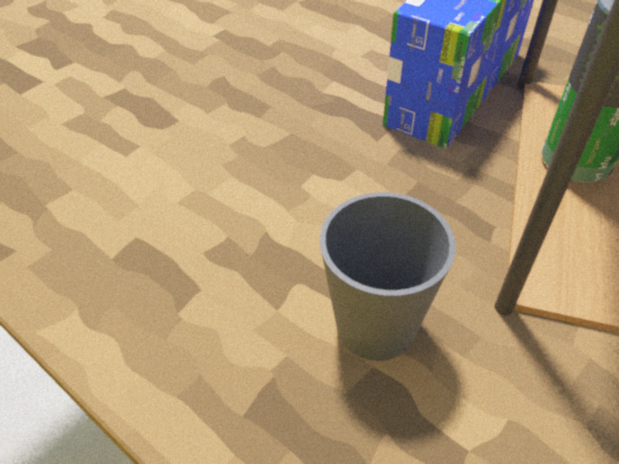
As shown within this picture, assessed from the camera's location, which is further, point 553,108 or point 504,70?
point 504,70

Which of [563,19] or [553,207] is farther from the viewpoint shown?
[563,19]

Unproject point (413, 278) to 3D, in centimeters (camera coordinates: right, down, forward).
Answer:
(6.2, 2.8, 35.1)

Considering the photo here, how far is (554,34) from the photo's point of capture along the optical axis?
58.8cm

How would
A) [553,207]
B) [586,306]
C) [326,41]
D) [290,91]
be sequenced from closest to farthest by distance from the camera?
[553,207] → [586,306] → [290,91] → [326,41]

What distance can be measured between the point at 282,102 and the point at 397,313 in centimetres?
28.0

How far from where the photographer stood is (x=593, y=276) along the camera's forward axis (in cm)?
38.0

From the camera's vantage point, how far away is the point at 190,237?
16.40 inches

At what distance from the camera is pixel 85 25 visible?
0.613 metres

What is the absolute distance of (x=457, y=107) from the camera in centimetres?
45.1

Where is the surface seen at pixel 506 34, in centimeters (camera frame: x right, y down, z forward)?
(16.3, -16.4, 48.6)

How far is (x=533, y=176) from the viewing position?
0.443m

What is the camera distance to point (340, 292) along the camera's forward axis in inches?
11.81

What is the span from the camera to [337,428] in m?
0.323

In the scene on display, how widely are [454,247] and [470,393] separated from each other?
0.093 metres

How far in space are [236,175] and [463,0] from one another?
213 millimetres

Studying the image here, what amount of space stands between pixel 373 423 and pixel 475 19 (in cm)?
28.1
